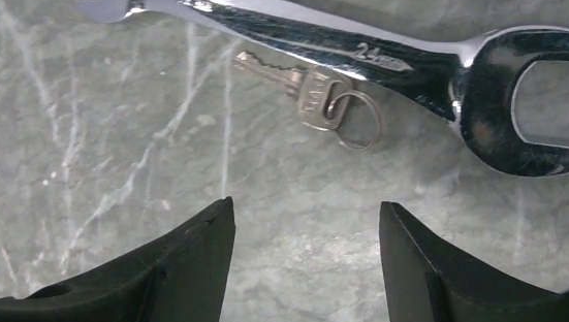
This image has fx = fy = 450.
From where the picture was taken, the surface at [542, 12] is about 126 mm away.
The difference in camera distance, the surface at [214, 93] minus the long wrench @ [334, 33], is 38 mm.
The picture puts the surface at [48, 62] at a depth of 245 mm.
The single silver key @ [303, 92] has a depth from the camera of 174 mm.
